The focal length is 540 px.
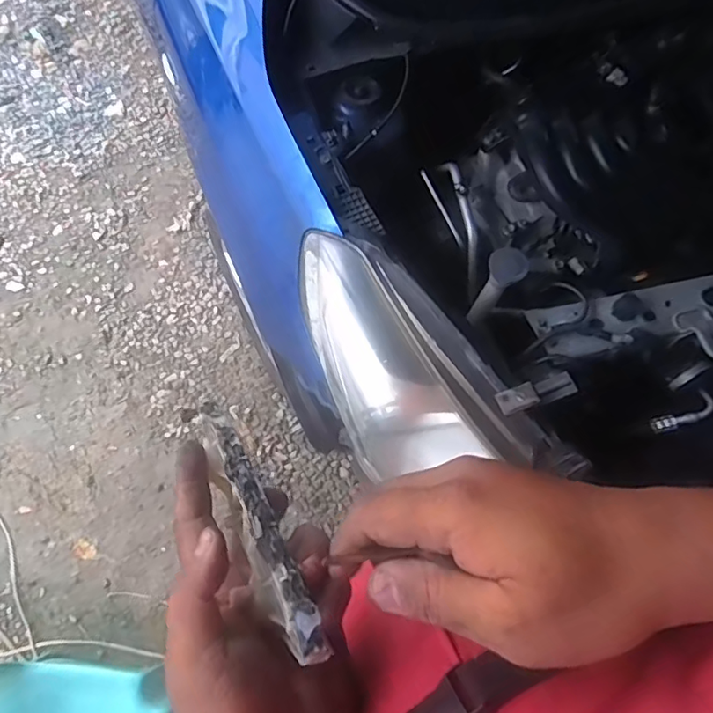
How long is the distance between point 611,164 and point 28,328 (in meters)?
1.603

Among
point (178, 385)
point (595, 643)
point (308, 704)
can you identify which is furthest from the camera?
point (178, 385)

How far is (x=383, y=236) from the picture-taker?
0.744 metres

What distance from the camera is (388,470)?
81.6cm

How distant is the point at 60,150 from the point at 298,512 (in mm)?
1507

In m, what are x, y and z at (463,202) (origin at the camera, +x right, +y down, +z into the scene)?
(0.171, -0.249, 0.866)

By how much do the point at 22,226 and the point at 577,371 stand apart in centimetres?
173.3

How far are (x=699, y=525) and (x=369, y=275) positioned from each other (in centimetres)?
52.7

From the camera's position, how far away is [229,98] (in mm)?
812

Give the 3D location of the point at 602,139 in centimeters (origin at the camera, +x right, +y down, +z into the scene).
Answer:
(39.5, -35.1, 87.3)

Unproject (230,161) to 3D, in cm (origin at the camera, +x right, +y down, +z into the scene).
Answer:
(-20.0, -30.9, 82.5)

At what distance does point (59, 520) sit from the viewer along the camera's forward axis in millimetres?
1417

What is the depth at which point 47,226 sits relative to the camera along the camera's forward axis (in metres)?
1.725

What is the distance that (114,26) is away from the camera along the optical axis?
80.46 inches

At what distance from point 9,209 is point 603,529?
204.9 centimetres

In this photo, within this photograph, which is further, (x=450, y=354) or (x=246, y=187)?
(x=246, y=187)

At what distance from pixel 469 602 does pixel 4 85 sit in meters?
2.478

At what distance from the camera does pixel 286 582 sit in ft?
0.912

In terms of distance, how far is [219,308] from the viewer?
5.355 ft

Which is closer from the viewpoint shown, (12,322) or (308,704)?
(308,704)

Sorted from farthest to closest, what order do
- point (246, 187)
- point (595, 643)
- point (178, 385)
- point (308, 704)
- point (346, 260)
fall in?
point (178, 385) → point (246, 187) → point (346, 260) → point (308, 704) → point (595, 643)

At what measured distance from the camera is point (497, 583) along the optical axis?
0.231m

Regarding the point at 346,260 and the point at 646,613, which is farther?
the point at 346,260
